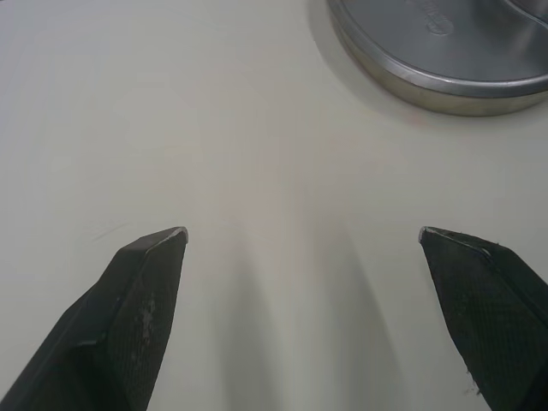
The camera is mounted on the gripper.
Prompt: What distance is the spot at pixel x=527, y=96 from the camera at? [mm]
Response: 148 millimetres or so.

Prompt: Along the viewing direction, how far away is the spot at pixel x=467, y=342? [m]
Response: It's 0.077 metres away.

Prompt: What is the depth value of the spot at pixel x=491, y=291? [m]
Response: Looks like 0.069 metres.

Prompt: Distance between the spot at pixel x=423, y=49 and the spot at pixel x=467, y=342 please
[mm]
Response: roughly 157 millimetres

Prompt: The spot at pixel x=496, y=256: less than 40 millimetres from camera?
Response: Nope.

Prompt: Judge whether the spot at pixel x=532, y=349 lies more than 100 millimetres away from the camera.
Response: Nope.

